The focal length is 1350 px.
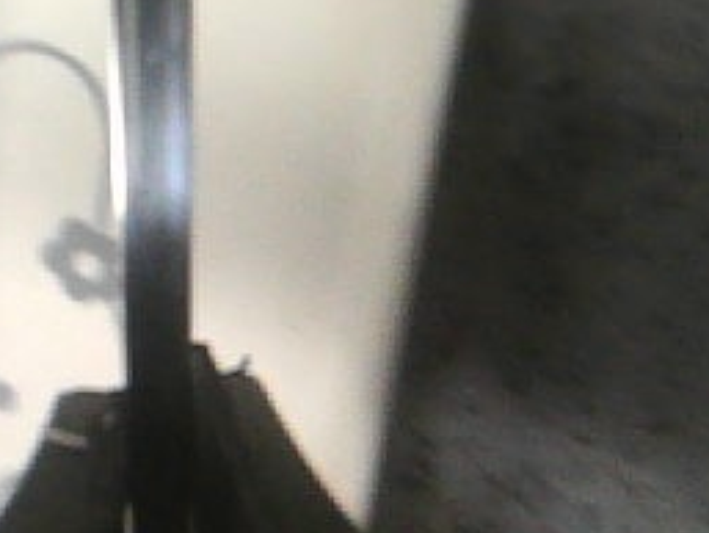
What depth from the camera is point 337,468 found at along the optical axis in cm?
18.3

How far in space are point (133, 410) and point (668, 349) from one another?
90mm

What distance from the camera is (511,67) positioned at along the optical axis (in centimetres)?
16.9

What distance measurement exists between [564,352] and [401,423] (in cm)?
2.3

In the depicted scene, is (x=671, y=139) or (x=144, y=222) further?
(x=671, y=139)

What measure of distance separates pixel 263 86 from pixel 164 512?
2.98 inches

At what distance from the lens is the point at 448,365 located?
0.592ft

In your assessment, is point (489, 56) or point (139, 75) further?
point (489, 56)

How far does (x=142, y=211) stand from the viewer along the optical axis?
0.10m

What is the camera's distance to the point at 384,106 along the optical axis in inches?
6.70

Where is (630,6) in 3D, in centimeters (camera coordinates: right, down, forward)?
(3.2, -3.1, 16.6)

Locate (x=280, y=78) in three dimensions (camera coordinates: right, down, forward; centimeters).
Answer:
(-0.9, -2.4, 17.1)

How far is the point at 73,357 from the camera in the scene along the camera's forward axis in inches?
7.27

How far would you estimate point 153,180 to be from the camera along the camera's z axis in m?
0.10

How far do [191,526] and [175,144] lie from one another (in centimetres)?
3.0

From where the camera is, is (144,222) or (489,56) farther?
(489,56)

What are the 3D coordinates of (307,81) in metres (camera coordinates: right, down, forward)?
(-0.006, -0.023, 0.170)

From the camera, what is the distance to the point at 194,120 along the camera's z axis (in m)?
0.17

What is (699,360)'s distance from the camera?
177 millimetres

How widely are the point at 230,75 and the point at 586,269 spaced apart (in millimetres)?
50

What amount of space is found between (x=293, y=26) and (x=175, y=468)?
77mm
